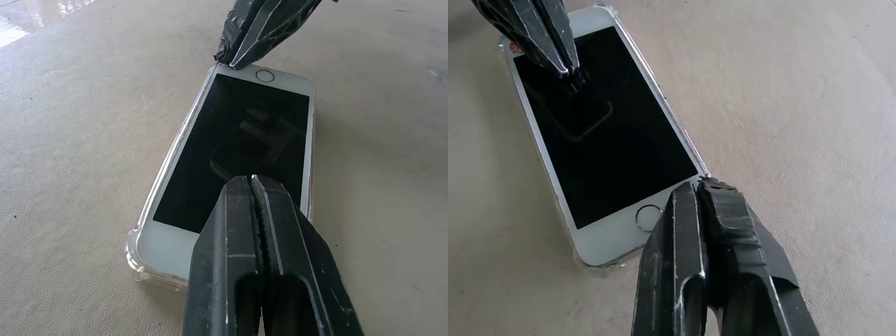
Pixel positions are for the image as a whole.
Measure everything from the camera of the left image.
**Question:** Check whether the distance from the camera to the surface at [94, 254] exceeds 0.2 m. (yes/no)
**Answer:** No.

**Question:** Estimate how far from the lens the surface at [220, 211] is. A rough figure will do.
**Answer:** 0.08 m.

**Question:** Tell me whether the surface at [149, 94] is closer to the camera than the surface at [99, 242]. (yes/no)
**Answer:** No.

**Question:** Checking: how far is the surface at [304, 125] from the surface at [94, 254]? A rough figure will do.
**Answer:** 0.11 m.

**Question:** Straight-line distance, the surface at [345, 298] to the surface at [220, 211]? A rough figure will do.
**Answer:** 0.04 m.

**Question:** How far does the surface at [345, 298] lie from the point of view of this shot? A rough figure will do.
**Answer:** 0.05 m.

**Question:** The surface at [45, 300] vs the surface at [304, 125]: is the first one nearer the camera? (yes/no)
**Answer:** Yes.

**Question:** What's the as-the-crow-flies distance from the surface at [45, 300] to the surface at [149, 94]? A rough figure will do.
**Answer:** 0.10 m.

